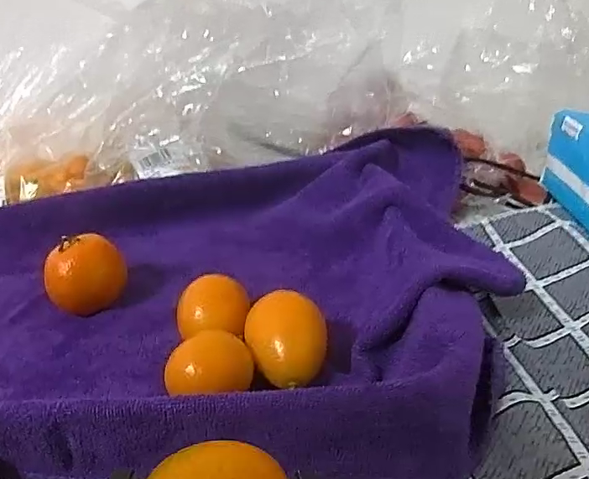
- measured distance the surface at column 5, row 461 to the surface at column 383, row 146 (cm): 28.0
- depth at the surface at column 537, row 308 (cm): 23.3
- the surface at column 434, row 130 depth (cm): 32.2
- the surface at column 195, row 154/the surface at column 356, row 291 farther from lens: surface at column 195, row 154
